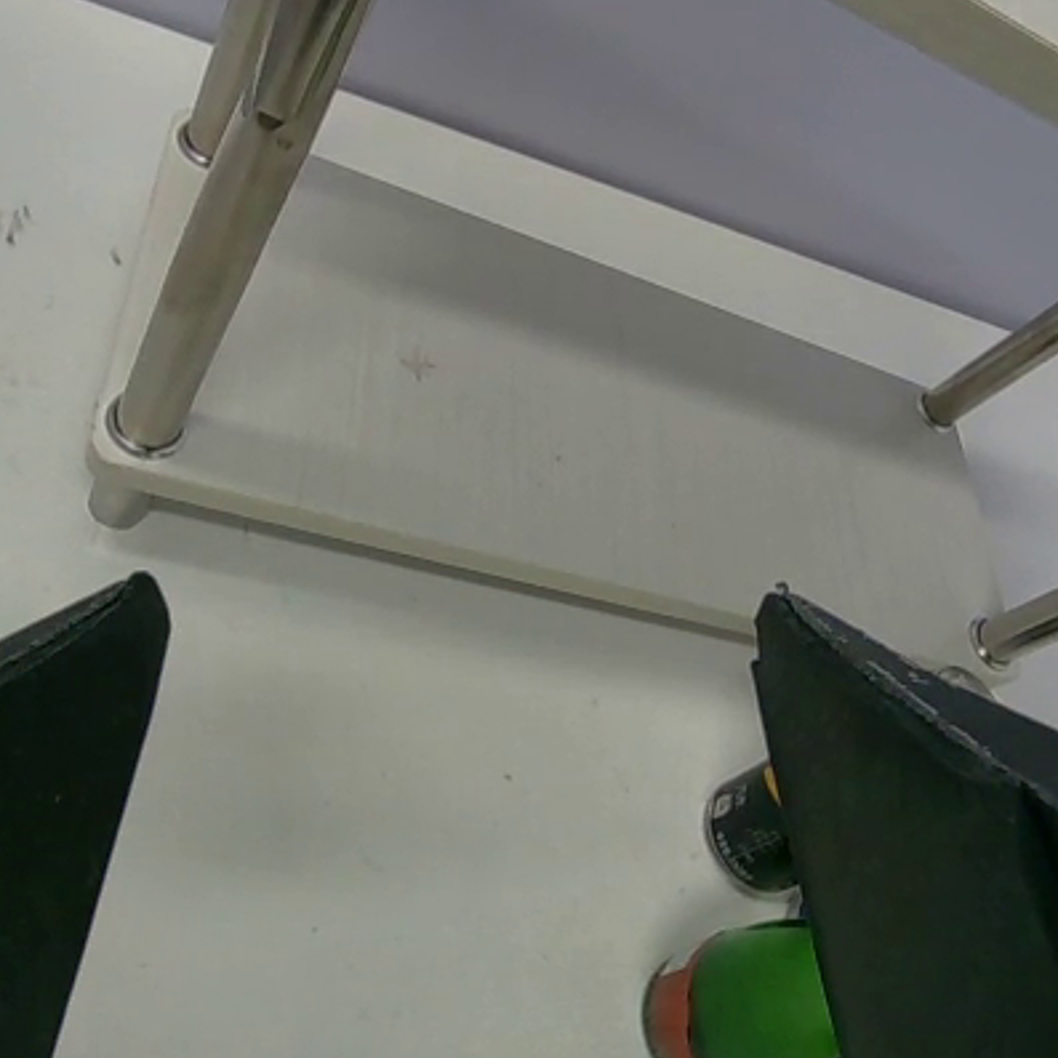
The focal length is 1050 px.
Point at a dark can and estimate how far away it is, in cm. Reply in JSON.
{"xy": [742, 819], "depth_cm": 48.8}
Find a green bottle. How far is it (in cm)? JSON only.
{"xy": [734, 1019], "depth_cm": 40.0}
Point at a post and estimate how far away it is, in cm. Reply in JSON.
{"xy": [1019, 361], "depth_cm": 60.7}
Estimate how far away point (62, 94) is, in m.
0.54
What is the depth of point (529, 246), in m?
0.55
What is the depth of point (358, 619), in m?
0.48
